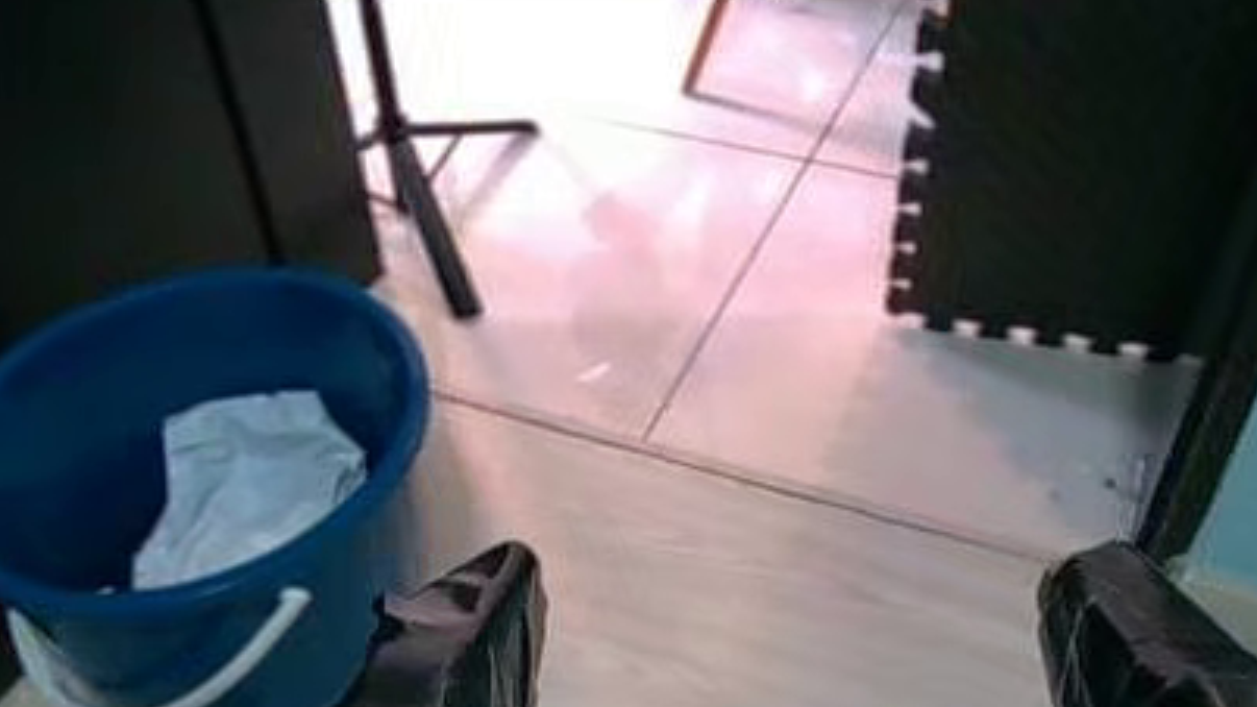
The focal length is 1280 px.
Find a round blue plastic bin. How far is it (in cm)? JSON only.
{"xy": [217, 671], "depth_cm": 74.8}
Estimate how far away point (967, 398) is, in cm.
120.8
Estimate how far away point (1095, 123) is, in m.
0.990
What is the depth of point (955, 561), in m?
1.054
